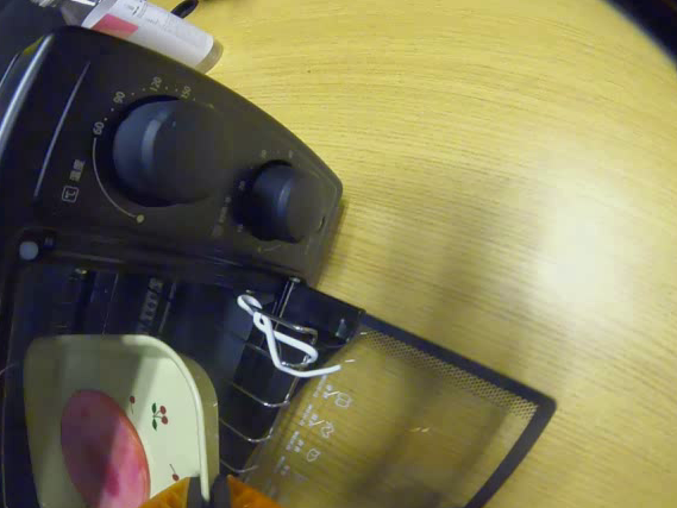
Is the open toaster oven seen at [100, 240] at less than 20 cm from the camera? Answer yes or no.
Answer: Yes.
